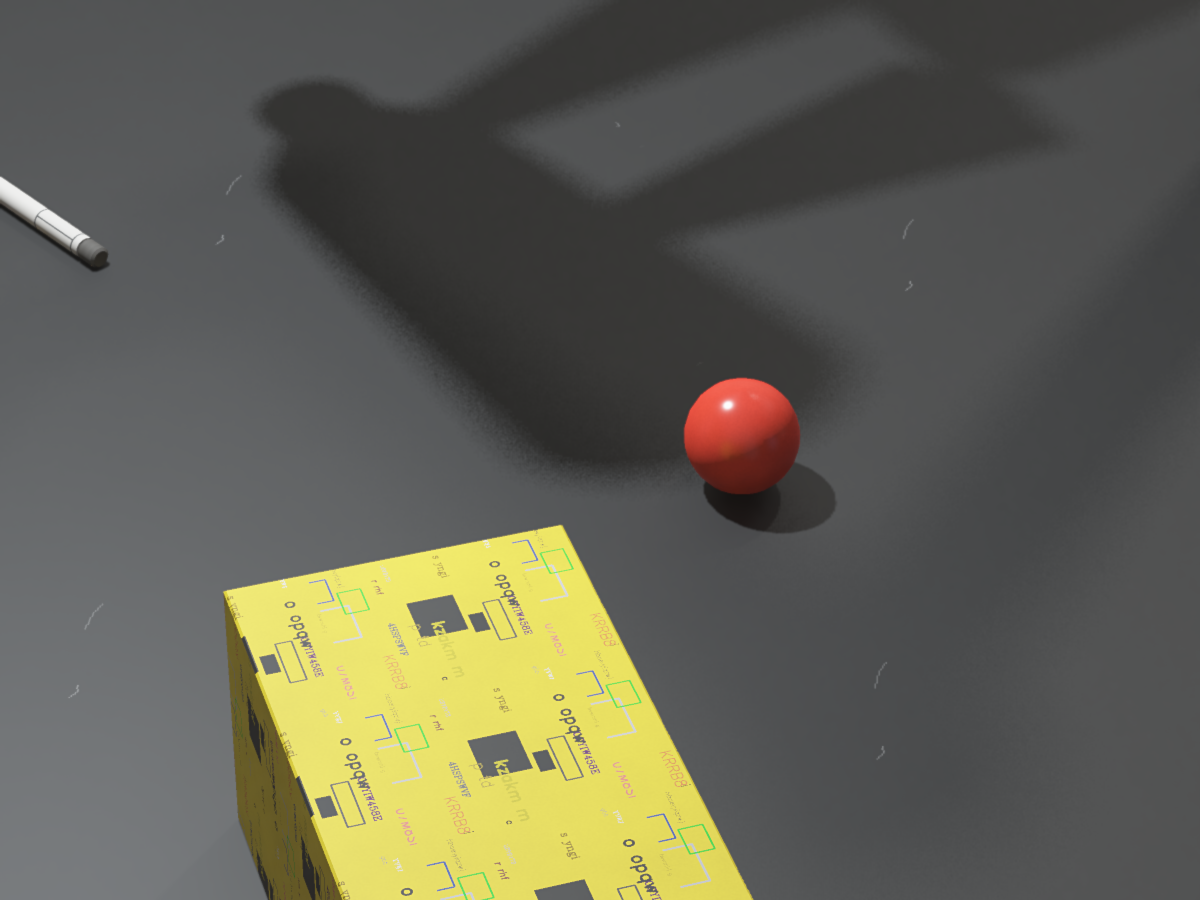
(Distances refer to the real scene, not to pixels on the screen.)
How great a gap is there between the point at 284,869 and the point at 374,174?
0.458 meters

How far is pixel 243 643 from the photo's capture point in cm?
115.7

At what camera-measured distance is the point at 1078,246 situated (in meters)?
1.511

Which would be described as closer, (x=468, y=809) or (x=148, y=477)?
(x=468, y=809)

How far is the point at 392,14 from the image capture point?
1.649m

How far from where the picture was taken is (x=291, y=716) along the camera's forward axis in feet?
3.705

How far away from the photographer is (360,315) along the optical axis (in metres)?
1.467

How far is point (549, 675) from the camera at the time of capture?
114.6 cm

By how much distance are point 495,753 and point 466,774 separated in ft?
0.041

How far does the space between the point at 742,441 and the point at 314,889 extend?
0.306m

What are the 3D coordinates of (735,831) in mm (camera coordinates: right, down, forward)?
(45, 127, 1235)

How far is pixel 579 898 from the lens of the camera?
1068mm

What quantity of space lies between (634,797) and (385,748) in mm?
78

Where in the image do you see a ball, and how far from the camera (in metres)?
(742, 436), 1.350 metres

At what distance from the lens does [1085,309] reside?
1.476 m

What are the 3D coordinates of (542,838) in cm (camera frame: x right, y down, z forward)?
(-1.7, 11.4, 108.8)

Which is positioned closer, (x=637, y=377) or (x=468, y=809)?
(x=468, y=809)
